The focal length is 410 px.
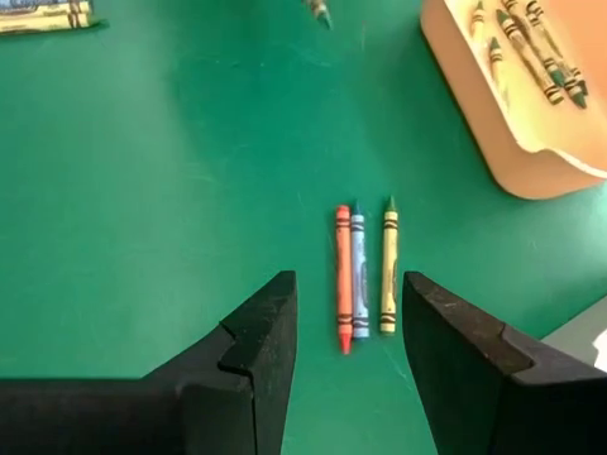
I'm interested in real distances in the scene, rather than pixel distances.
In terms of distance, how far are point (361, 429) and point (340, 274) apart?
91mm

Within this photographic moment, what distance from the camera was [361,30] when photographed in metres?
0.315

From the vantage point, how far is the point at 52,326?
23.7cm

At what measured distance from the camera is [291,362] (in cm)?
9.5

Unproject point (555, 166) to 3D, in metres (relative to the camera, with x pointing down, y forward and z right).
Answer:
(-0.035, 0.225, 0.143)

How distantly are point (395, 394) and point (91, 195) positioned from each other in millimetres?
223

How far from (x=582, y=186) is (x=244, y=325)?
0.244m

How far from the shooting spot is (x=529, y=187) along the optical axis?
10.49 inches

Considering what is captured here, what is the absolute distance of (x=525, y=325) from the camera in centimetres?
26.6

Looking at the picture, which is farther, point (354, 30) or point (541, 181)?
point (354, 30)

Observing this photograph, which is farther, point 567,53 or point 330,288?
point 567,53

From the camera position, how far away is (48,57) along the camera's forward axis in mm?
281

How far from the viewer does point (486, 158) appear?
28.9 centimetres

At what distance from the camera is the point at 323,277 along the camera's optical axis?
0.855 feet

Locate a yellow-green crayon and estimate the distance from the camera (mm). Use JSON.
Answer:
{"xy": [390, 272], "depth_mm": 259}

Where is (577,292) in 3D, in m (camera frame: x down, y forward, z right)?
(0.045, 0.276, 0.190)

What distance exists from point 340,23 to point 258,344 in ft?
1.007

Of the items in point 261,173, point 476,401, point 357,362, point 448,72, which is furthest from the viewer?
point 448,72
